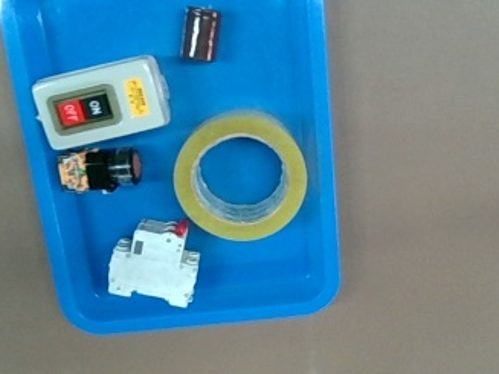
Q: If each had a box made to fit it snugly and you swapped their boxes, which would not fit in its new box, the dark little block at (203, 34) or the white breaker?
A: The white breaker
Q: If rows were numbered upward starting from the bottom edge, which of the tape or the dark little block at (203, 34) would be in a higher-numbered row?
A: The dark little block
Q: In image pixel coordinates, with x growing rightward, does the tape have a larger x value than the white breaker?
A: Yes
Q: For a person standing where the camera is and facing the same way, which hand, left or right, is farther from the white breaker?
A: Right
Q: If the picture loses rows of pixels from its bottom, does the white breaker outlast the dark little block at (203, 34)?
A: No
